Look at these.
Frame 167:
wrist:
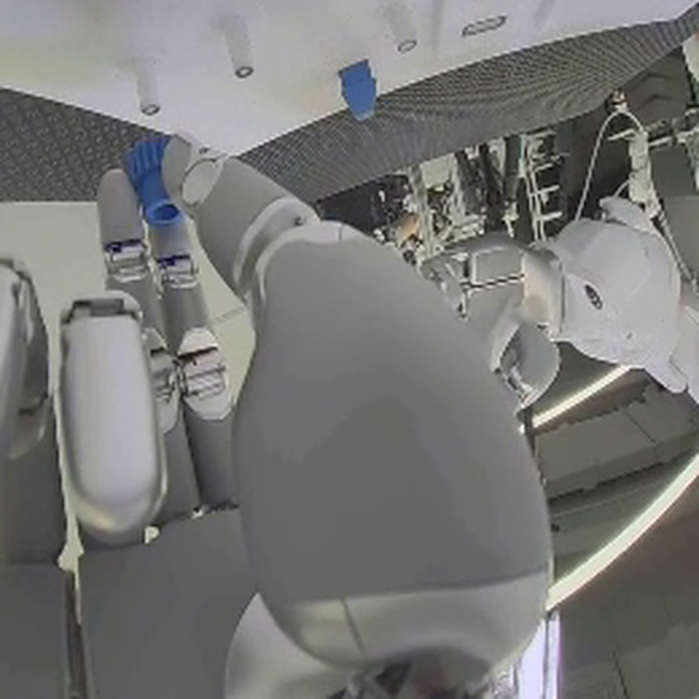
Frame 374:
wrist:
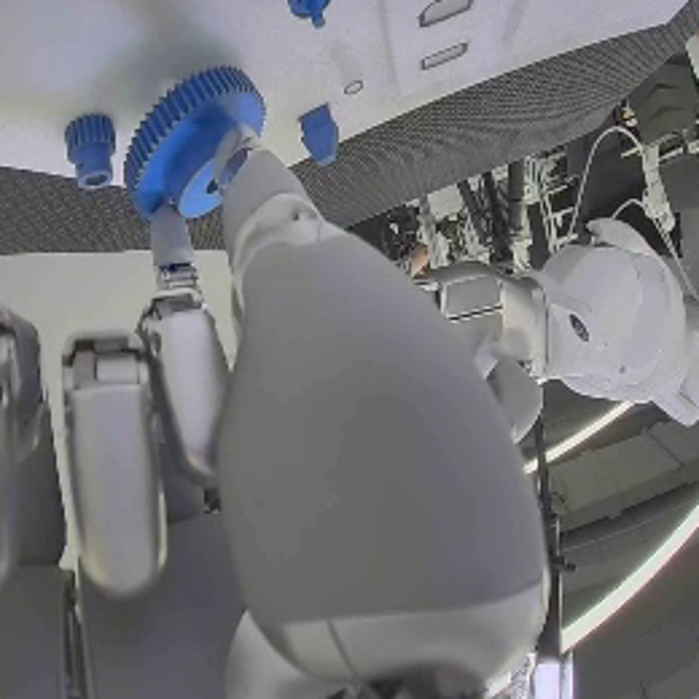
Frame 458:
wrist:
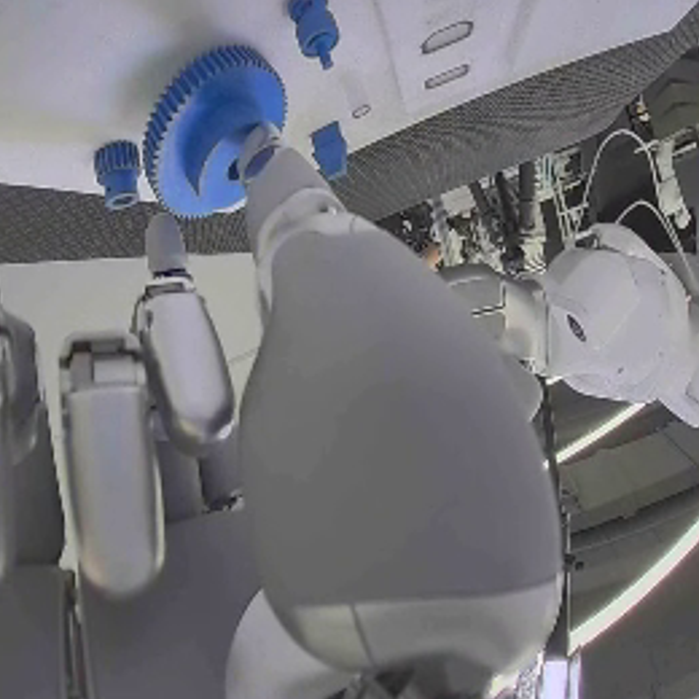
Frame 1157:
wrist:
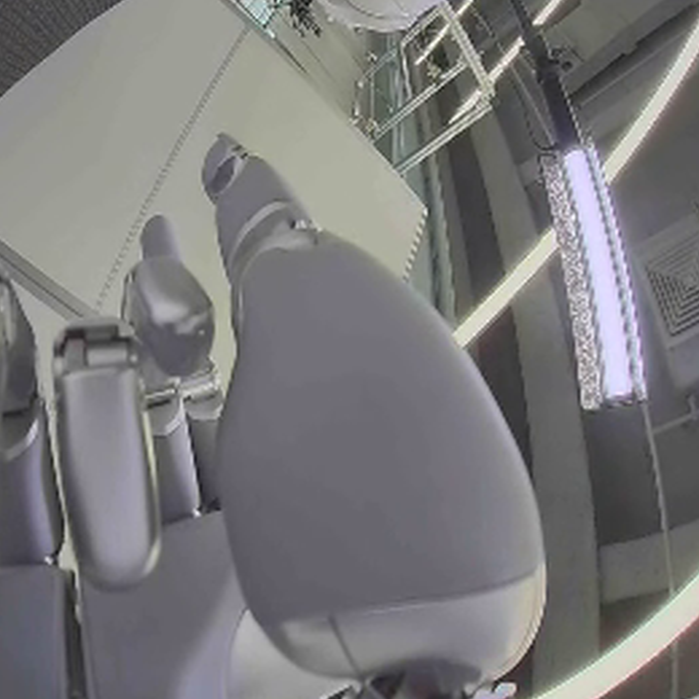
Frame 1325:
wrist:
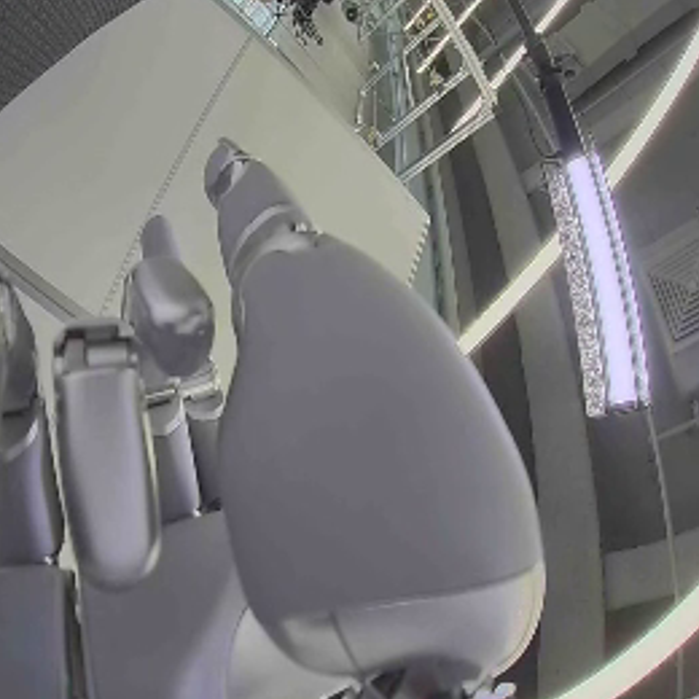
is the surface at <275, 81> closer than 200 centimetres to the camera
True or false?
True.

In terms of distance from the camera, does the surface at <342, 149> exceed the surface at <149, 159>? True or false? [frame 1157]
True.

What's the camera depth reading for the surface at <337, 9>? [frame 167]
12.9 centimetres.

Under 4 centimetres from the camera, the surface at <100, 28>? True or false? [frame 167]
False.

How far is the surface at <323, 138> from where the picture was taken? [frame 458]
19.6 centimetres.

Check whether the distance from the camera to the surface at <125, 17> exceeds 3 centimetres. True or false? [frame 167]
True.

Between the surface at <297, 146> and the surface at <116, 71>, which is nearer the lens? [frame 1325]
The surface at <116, 71>.

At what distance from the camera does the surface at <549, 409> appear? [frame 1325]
232.3 centimetres.

